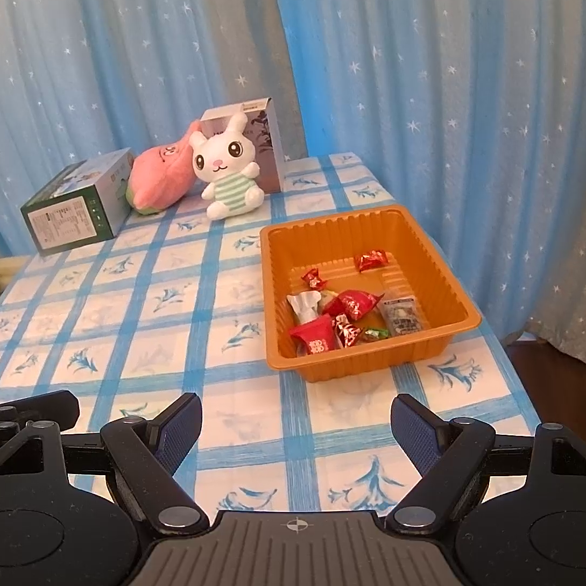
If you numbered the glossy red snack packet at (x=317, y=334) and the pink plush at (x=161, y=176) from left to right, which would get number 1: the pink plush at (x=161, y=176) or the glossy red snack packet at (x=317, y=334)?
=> the pink plush
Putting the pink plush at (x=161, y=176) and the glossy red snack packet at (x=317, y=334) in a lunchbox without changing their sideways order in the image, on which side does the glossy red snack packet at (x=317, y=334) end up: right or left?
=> right
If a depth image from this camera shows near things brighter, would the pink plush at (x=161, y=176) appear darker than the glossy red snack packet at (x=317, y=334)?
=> yes
